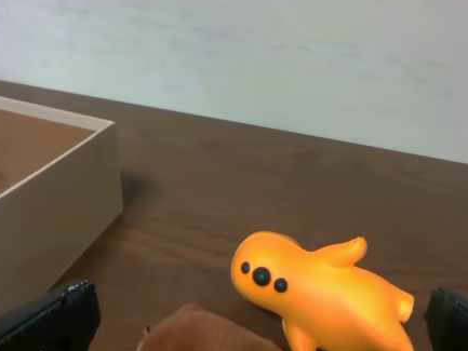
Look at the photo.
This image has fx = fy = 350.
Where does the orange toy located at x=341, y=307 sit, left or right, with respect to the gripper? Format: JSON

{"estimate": "right"}

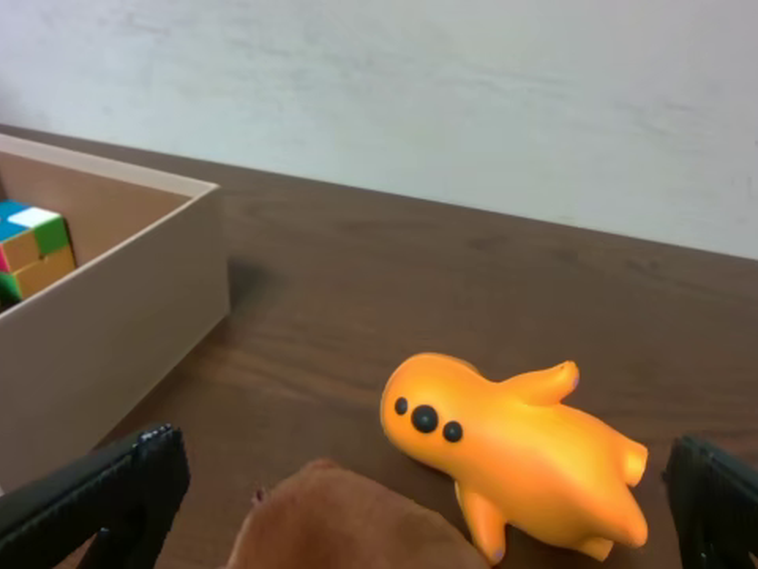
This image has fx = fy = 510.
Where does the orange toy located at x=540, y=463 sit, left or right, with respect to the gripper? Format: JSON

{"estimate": "right"}

